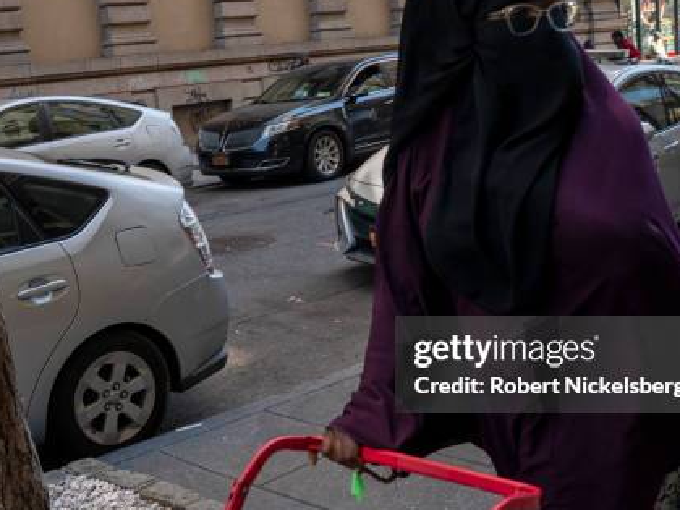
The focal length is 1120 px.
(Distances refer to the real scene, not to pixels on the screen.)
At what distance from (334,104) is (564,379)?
13662 millimetres

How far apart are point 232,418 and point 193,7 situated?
18.3 metres

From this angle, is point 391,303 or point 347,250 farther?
point 347,250

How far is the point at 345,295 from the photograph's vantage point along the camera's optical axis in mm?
8562

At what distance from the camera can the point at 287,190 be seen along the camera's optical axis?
48.9 ft

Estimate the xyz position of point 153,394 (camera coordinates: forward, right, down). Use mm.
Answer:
(5463, -917, 683)

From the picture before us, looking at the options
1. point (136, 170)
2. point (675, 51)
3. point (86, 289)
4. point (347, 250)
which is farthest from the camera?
point (675, 51)

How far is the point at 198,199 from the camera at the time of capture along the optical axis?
49.0ft

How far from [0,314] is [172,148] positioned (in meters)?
10.5

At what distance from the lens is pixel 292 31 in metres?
24.8

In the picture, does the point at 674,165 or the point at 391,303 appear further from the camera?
the point at 674,165

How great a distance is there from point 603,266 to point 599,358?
19 centimetres

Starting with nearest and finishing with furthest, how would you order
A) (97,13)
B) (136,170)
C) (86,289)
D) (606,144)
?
(606,144) < (86,289) < (136,170) < (97,13)

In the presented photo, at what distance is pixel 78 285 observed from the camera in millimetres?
5072

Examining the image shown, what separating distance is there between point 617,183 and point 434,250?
383 millimetres

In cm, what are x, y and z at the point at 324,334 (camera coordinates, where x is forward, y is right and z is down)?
(755, -10, 54)

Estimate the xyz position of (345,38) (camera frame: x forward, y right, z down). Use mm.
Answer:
(25644, 129, -4979)

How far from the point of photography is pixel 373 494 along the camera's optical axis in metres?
4.42

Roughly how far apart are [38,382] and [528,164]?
3353 millimetres

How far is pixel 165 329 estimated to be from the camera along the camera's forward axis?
5440 millimetres

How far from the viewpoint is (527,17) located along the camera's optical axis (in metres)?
2.22

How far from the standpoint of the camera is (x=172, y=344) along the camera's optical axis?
5500 mm

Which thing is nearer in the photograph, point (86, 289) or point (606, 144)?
point (606, 144)
